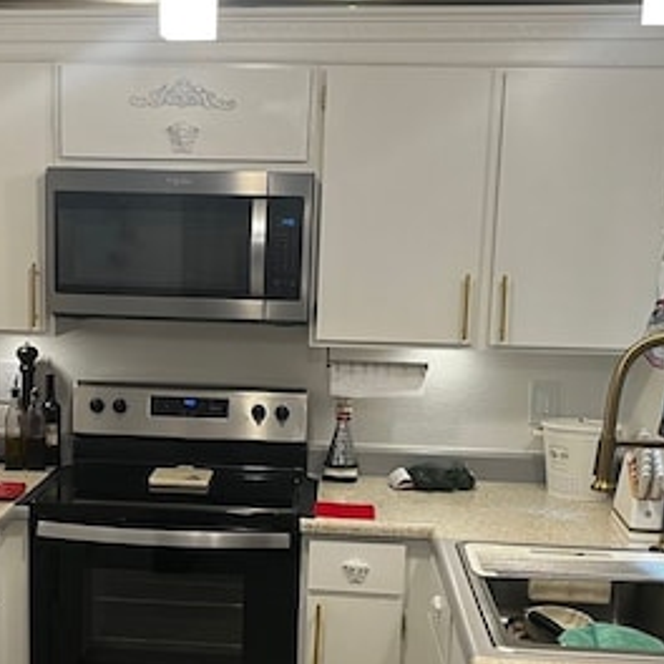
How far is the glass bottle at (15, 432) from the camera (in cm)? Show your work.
Edge pixels: (15, 384), (15, 469)
Real span ~ 25.5 cm
Span in the image = 469 - 384 = 85 px
Focal length ~ 1140 px
Depth = focal length * real span / span in the image = 1140 * 25.5 / 85 = 342.0 cm
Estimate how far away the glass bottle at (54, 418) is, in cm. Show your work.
Edge pixels: (51, 372), (55, 466)
Real span ~ 28.4 cm
Span in the image = sqrt((55 - 51)**2 + (466 - 372)**2) = 94 px
Depth = focal length * real span / span in the image = 1140 * 28.4 / 94 = 344.4 cm
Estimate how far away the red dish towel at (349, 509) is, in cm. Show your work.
Edge pixels: (314, 509), (376, 511)
Real span ~ 16.6 cm
Span in the image = sqrt((376 - 314)**2 + (511 - 509)**2) = 62 px
Depth = focal length * real span / span in the image = 1140 * 16.6 / 62 = 305.2 cm
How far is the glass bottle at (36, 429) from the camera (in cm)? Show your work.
Edge pixels: (35, 389), (38, 470)
Real span ~ 24.4 cm
Span in the image = sqrt((38 - 35)**2 + (470 - 389)**2) = 81 px
Depth = focal length * real span / span in the image = 1140 * 24.4 / 81 = 343.4 cm
